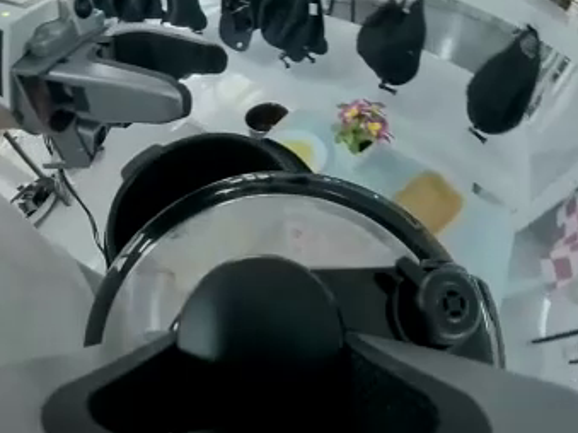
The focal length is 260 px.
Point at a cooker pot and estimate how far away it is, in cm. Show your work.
Pixel: (171, 171)
Edge pixels: (107, 216), (269, 140)
Size in pixels = sqrt((269 - 107)^2 + (216 - 140)^2) = 179 px
Real size ≈ 21.5 cm
Distance = focal length * real size / size in pixels = 260 * 21.5 / 179 = 31.2 cm
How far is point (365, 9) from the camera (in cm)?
118.2
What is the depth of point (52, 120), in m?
0.151
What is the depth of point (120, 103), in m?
0.136
